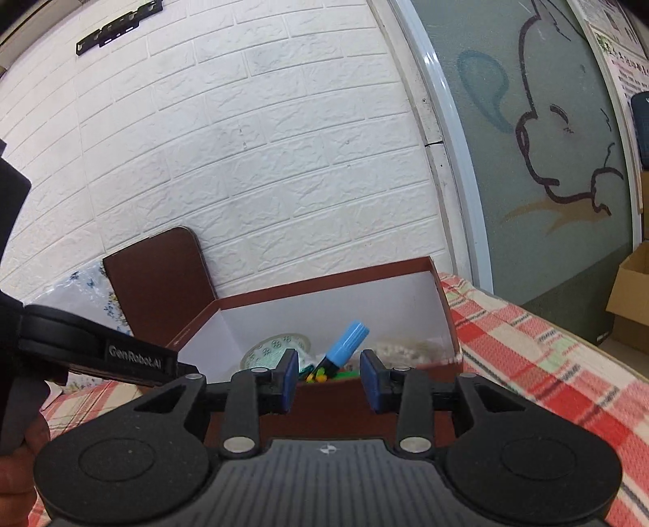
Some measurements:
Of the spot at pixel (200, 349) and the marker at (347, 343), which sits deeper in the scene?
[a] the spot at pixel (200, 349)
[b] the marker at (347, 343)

a

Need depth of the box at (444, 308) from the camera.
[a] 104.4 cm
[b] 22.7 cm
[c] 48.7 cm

b

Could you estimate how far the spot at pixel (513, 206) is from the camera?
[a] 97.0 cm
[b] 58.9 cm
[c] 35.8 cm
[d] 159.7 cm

b

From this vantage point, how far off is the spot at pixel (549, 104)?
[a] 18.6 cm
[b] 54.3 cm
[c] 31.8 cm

b

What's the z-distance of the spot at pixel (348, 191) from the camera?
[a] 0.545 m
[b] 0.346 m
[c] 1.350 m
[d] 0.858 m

a

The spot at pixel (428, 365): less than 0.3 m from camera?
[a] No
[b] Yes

b

